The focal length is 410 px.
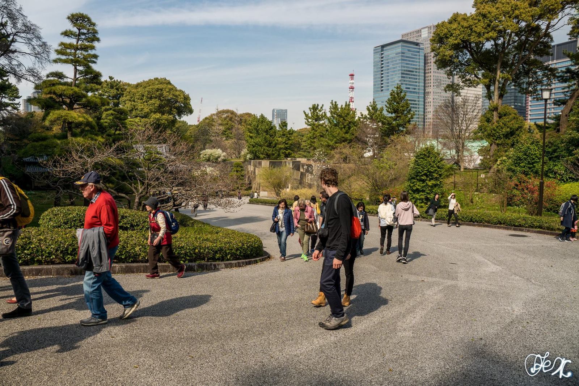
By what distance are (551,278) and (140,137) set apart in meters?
13.3

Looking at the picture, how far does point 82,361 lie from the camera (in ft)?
13.2

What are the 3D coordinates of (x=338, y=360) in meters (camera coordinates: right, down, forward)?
(0.51, 1.72, 4.24)

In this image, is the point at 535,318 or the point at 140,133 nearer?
the point at 535,318

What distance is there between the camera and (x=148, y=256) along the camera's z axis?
8133 mm

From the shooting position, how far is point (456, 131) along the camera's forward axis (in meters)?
44.3

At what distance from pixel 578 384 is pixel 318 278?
4942mm

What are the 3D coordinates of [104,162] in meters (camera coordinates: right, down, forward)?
(-7.16, -1.17, 15.94)

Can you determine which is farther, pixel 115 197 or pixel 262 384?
pixel 115 197

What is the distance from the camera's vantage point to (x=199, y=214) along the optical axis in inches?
1075

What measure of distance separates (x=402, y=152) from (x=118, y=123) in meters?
22.2

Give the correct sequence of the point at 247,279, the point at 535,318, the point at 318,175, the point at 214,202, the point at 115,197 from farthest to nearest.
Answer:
the point at 318,175 > the point at 115,197 > the point at 214,202 > the point at 247,279 > the point at 535,318

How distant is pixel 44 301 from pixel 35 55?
14026mm

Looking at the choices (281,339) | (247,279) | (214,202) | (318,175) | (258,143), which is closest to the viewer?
(281,339)

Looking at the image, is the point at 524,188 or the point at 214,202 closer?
the point at 214,202

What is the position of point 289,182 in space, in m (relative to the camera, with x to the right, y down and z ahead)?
(0.02, -1.02, 40.69)

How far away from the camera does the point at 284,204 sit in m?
10.7

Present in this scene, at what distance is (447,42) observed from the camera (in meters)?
35.3

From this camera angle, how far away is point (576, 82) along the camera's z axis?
32281 mm

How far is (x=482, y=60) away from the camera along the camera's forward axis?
35.2 m

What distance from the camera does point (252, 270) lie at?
30.7 ft

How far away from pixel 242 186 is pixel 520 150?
3364 cm

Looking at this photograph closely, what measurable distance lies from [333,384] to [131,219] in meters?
9.28
